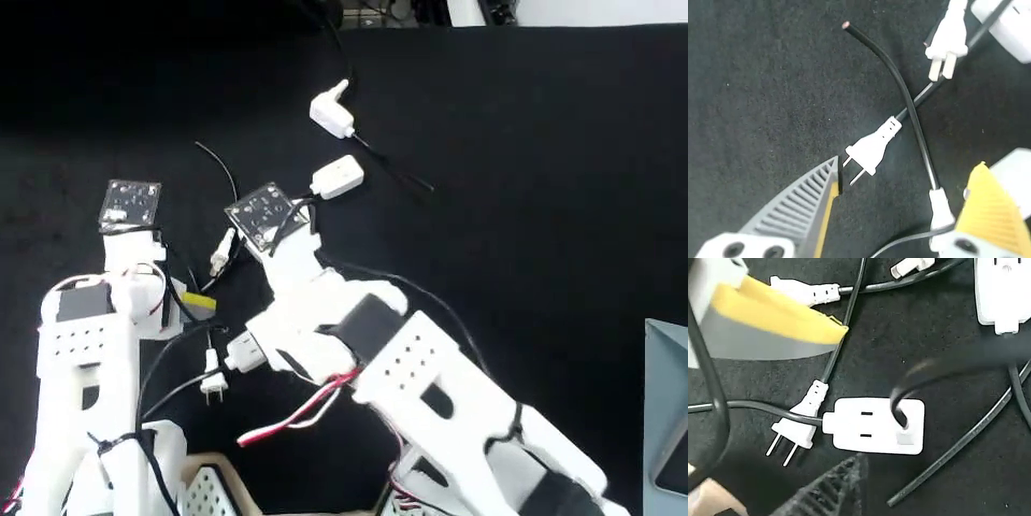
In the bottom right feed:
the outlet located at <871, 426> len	0.057 m
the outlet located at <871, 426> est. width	0.030 m
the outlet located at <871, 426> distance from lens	0.200 m
